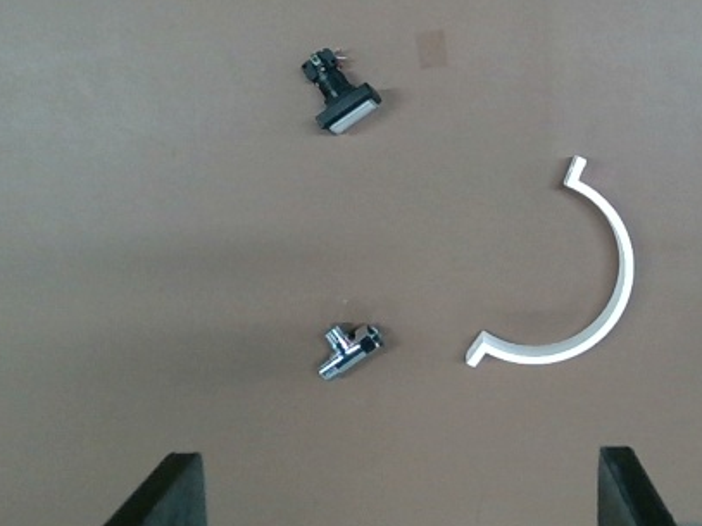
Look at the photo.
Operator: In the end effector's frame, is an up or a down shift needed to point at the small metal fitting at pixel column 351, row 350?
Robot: down
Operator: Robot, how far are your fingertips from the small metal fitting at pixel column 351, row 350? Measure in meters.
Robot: 0.405 meters
